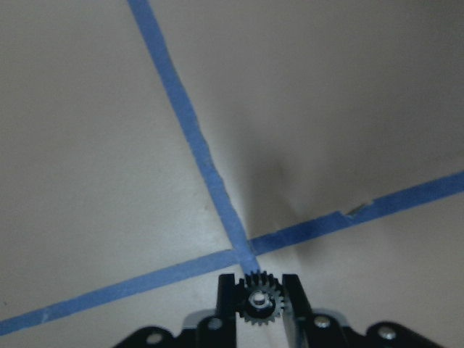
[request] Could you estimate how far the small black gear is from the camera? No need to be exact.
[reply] 6 inches.
